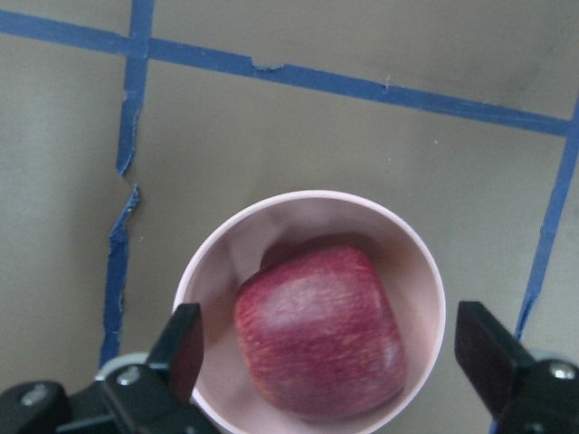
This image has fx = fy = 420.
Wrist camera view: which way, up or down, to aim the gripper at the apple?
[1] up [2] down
[2] down
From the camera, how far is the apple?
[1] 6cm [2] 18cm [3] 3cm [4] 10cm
[2] 18cm
